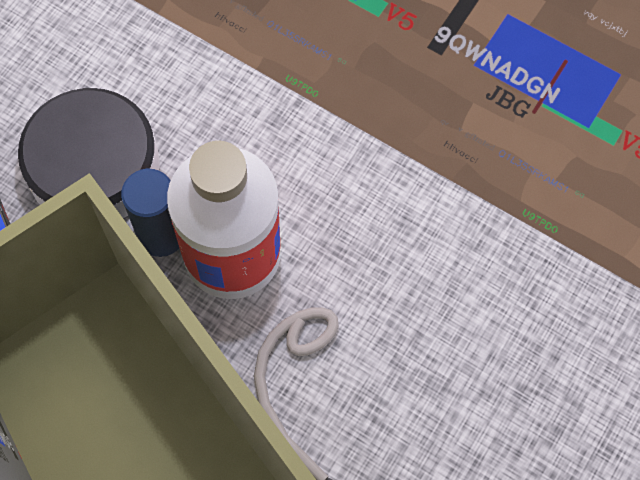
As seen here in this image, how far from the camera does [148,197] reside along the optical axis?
0.654m

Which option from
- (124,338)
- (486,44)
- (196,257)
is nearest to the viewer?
(196,257)

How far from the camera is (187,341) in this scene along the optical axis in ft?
2.023

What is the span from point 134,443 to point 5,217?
0.163 meters

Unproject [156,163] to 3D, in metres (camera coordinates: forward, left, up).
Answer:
(0.721, 0.104, 0.049)

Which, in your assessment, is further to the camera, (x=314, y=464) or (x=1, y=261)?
(x=314, y=464)

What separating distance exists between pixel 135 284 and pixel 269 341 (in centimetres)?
8.9

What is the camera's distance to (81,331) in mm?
696

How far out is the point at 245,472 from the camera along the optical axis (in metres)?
0.668

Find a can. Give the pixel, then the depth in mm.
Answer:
(86, 144), 705 mm

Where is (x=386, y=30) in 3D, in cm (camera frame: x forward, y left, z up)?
(162.5, -9.5, 30.0)

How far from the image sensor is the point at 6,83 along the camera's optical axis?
0.758 meters

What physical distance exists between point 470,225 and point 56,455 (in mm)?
293

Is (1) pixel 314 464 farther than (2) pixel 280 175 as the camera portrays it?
No

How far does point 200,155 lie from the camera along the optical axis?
1.955ft

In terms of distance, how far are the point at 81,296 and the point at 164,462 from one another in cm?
11.7

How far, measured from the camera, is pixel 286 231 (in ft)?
2.377

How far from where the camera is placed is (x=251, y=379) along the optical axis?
2.265ft
